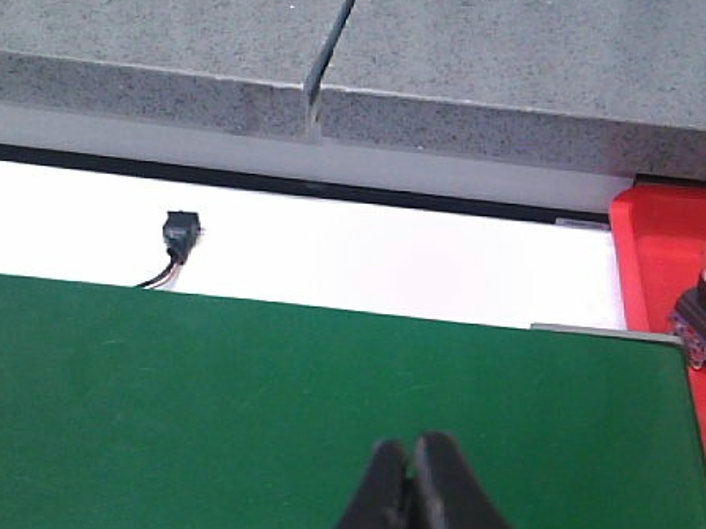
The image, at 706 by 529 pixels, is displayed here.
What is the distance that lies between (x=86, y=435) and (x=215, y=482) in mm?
62

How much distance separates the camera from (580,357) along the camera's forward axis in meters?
0.370

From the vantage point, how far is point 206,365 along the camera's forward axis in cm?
36.7

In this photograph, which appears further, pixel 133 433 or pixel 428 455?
pixel 133 433

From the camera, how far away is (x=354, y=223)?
0.554 meters

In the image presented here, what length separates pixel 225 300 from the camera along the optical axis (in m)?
0.397

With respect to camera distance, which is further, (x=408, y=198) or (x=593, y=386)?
(x=408, y=198)

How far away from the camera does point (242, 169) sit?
581mm

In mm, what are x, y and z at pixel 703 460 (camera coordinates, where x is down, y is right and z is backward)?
(86, 154, -332)

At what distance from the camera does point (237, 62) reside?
0.522 m

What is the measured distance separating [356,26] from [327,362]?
293mm

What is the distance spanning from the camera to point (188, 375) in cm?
36.3

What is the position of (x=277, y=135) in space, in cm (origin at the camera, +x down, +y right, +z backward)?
(-8.8, -5.1, -53.5)

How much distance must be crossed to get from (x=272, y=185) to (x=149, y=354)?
0.774ft

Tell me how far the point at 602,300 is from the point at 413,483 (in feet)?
1.415

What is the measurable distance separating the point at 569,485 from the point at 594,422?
36 mm

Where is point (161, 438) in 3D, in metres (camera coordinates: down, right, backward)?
(0.074, -0.081, -0.338)

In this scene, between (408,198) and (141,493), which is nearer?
(141,493)

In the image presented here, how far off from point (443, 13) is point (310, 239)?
199 mm

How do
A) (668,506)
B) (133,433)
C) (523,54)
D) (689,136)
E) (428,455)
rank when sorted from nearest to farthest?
(428,455), (668,506), (133,433), (689,136), (523,54)

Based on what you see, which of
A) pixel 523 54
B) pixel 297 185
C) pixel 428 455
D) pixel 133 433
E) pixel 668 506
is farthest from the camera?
pixel 297 185

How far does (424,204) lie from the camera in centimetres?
56.9

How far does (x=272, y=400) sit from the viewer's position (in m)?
0.353
